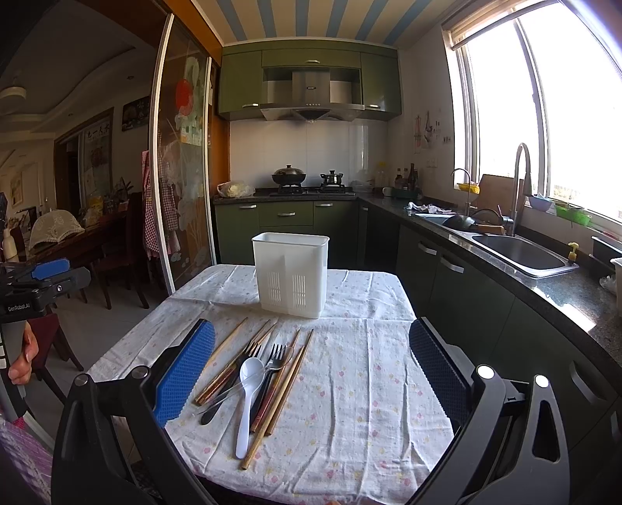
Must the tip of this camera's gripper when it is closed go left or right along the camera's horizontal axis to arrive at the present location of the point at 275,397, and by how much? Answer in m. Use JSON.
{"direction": "left", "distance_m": 0.049}

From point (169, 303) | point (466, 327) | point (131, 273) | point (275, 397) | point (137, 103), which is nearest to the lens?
point (275, 397)

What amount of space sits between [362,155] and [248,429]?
2.64 meters

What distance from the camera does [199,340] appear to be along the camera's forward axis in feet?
0.31

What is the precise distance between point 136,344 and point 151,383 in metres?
0.43

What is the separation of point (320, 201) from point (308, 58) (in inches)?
56.63

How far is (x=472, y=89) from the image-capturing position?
1078 mm

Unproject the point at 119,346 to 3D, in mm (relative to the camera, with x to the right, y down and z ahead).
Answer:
(-383, 182, 345)

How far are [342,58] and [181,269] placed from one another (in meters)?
2.32

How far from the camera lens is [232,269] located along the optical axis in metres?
0.73

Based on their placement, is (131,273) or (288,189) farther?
(288,189)

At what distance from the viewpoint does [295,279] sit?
0.46 meters

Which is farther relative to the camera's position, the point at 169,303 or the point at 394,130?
the point at 394,130

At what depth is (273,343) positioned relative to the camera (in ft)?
1.33

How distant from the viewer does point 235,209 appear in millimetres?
2011

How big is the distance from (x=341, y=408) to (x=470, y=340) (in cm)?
56.7

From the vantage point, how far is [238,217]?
6.697ft

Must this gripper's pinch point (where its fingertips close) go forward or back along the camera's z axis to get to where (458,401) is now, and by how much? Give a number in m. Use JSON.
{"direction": "back", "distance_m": 0.069}

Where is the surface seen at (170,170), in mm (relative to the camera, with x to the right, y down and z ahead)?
(-866, -539, 1245)

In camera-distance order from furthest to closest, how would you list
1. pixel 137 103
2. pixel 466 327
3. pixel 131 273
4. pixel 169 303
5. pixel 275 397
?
1. pixel 137 103
2. pixel 131 273
3. pixel 466 327
4. pixel 169 303
5. pixel 275 397

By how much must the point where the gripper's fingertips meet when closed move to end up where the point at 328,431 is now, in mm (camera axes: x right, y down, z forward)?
(23, 181, 109)

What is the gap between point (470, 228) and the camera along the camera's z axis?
2.853 ft

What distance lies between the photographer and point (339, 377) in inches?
12.97

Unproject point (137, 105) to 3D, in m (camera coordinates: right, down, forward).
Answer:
(-2.197, -1.939, 1.995)

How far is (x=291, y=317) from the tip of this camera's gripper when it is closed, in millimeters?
367

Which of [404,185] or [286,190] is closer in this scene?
[404,185]

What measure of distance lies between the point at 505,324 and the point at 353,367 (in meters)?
0.45
